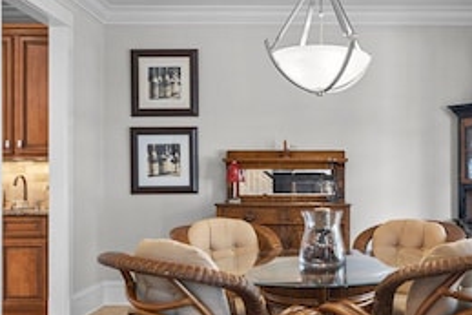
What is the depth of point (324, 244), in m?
2.829
